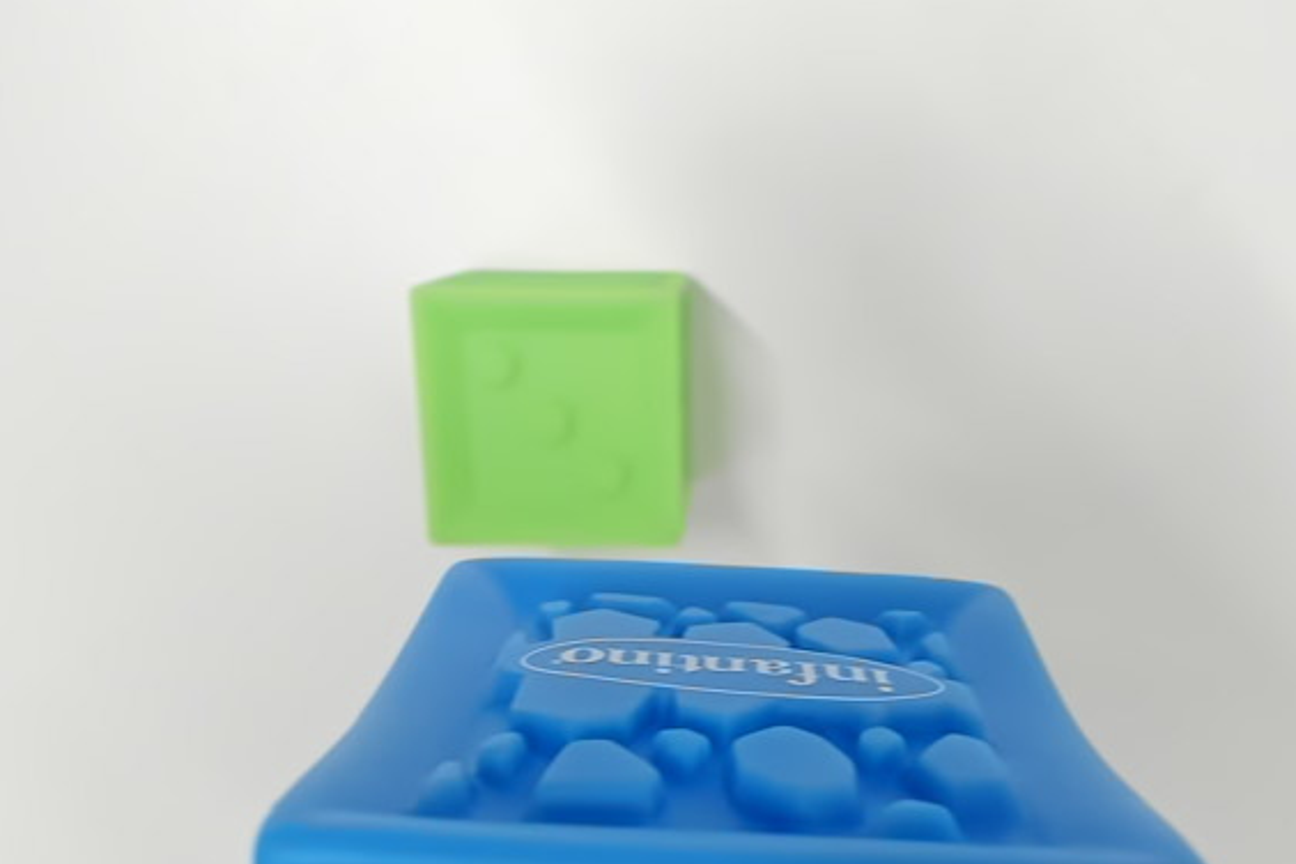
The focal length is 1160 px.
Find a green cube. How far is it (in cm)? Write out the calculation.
Location: (552, 375)
Edges: (421, 407), (685, 407)
Apparent size = 685 − 421 = 264 px
Actual size ≈ 5.4 cm
Distance from the camera = focal length × actual size / apparent size = 1160 × 5.4 / 264 = 23.7 cm
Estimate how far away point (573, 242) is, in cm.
27.8
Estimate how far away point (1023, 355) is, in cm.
28.6
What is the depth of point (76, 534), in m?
0.297
